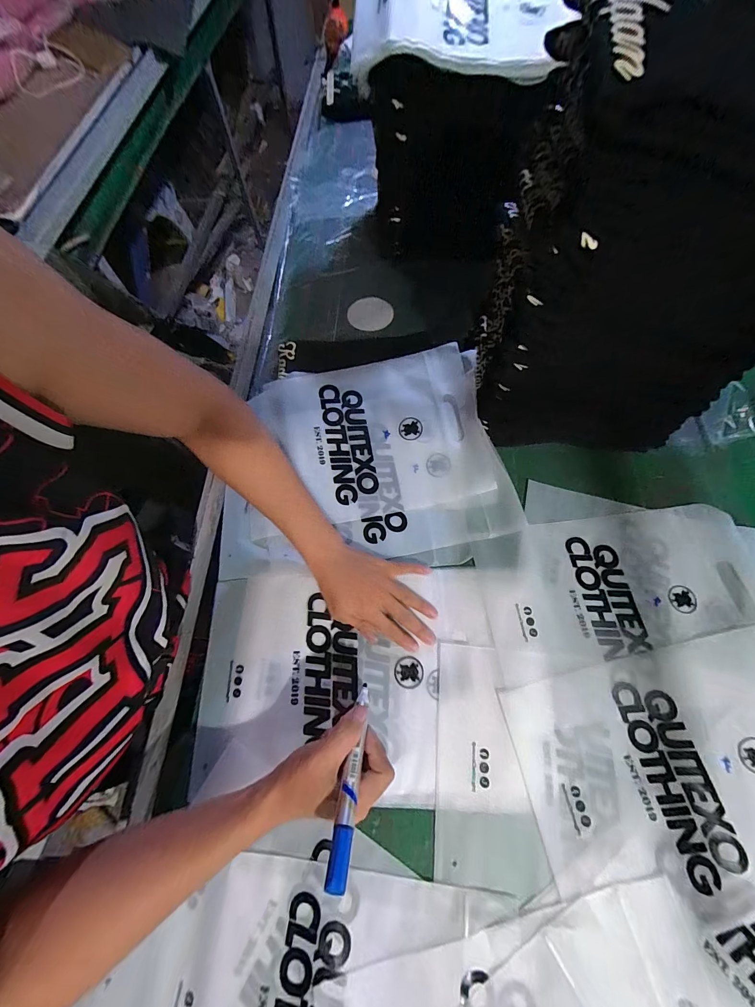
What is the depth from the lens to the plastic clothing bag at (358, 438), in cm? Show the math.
Edges: (251, 407), (473, 363)
Real size parallel to the image plane ≈ 34.4 cm
Apparent size = √((473 - 251)² + (407 - 363)²) = 226 px
Focal length ≈ 360 px
Depth = focal length · real size / apparent size = 360 · 34.4 / 226 = 54.8 cm
